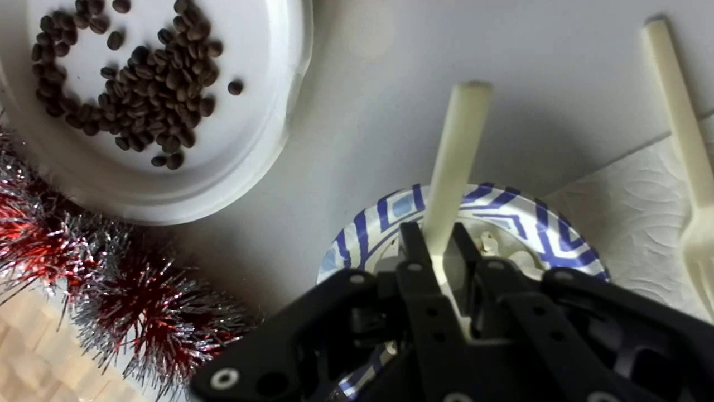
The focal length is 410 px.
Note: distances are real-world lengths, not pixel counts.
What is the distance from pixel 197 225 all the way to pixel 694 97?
0.28 m

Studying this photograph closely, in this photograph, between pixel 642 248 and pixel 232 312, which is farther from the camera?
pixel 232 312

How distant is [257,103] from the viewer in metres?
0.23

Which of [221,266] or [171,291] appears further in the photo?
[221,266]

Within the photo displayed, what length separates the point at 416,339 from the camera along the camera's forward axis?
0.291ft

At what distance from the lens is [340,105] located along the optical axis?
0.23 metres

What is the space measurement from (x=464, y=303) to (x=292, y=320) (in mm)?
66

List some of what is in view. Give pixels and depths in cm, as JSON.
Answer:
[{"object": "blue-and-white patterned paper bowl", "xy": [401, 206], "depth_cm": 19.6}, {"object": "pale plastic spoon", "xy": [457, 146], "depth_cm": 13.2}]

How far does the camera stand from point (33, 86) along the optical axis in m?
0.26

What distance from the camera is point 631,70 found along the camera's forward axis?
19.3cm

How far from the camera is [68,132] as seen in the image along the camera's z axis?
0.26 m

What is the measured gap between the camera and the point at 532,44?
0.656 feet

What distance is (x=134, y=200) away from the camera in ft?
0.83

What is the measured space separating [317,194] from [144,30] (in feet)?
0.46

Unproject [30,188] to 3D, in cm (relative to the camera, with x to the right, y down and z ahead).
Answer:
(-20.2, -0.9, 25.2)

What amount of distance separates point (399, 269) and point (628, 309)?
62mm

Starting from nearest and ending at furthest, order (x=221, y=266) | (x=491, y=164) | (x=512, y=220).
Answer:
(x=512, y=220) < (x=491, y=164) < (x=221, y=266)

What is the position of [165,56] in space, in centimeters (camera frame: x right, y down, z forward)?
(-11.2, -8.5, 23.6)
